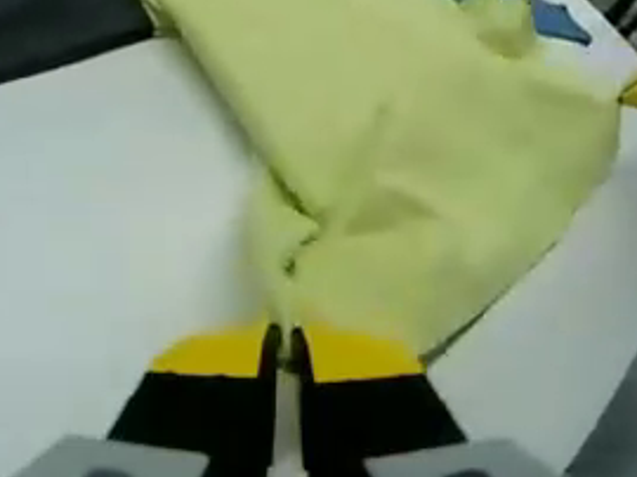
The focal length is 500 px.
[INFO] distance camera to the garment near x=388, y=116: 24.8 cm
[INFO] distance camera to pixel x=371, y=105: 25.1 cm
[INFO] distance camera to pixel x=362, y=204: 21.0 cm
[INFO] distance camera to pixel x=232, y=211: 20.0 cm
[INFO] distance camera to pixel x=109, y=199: 17.8 cm
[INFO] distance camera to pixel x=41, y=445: 12.7 cm
